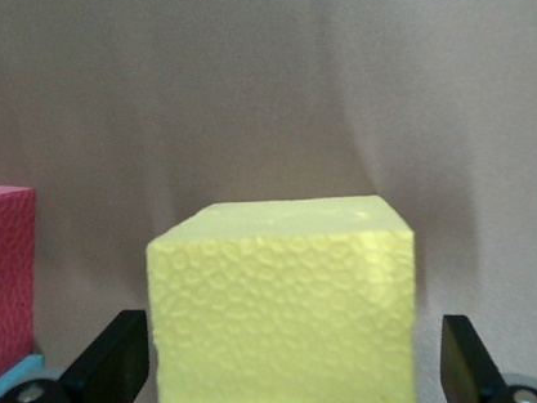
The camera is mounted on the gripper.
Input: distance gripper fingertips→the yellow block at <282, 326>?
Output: 2.5 inches
